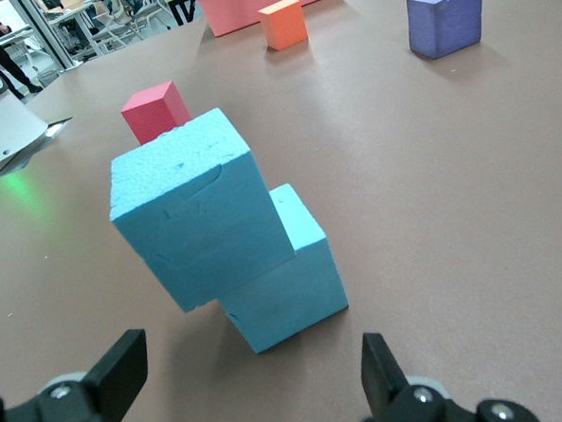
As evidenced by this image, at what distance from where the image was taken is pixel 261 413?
190 mm

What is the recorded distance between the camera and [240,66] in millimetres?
645

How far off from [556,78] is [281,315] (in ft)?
1.088

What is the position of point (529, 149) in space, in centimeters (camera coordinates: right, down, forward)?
(18.7, -4.6, 27.2)

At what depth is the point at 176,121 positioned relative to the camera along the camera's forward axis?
0.471m

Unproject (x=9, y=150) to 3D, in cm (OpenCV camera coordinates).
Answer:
(-46.8, -10.5, 62.7)

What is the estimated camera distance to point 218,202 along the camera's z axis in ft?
0.490

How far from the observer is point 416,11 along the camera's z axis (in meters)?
0.425

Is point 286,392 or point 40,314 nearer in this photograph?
point 286,392

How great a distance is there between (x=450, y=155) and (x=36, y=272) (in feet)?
1.292

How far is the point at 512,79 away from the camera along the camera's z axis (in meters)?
0.349

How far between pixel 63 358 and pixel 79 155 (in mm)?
392

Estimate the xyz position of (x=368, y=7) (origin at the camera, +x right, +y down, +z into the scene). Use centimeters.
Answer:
(16.4, -38.4, 68.1)

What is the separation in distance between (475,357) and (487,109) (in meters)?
0.237

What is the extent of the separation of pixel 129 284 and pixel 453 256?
0.800 feet

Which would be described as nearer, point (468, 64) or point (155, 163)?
point (155, 163)

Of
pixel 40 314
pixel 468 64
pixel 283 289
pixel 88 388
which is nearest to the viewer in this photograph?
pixel 88 388

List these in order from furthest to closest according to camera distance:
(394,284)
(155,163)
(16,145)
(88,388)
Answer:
(16,145) → (394,284) → (155,163) → (88,388)

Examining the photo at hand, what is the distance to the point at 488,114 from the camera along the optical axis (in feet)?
1.049

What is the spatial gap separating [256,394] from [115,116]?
1.990ft

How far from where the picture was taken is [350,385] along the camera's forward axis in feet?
0.611

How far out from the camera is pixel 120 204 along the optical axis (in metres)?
0.143

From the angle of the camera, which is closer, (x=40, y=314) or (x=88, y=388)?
(x=88, y=388)
